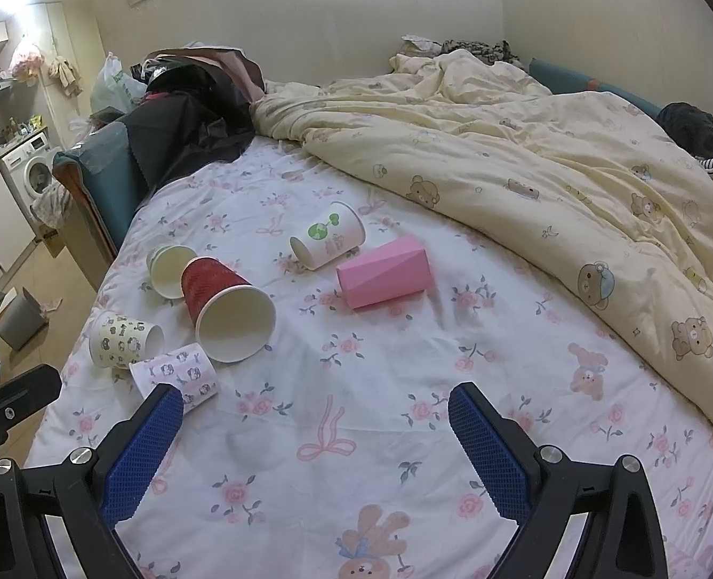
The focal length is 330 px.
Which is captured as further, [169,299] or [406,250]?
[169,299]

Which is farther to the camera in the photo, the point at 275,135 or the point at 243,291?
the point at 275,135

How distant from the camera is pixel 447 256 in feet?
1.342

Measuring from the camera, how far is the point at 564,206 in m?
0.396

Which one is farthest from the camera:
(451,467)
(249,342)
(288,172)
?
(288,172)

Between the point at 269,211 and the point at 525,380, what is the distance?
461mm

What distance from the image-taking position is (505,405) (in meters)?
0.268

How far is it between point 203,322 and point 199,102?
0.962 meters

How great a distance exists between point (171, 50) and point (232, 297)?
1.371m

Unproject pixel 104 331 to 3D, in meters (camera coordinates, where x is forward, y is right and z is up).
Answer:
(0.271, -0.265, -0.045)

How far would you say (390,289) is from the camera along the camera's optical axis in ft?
1.191

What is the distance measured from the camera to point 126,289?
1.292ft

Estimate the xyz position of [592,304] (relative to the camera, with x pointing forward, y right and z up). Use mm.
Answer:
(314, 280, -16)

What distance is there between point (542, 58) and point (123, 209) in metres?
1.687

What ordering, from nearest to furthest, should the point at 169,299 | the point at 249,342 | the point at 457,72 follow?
the point at 249,342 → the point at 169,299 → the point at 457,72

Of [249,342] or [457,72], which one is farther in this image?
[457,72]

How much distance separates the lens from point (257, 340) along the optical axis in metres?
0.334

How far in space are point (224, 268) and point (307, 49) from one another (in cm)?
138.1

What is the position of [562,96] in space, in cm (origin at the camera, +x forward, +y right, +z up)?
(63.0, 56.4, 50.0)

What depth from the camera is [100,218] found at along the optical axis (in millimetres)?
456

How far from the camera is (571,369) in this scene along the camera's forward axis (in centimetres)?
27.6

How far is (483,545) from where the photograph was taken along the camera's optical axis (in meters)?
0.179

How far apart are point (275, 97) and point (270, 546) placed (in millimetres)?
1058
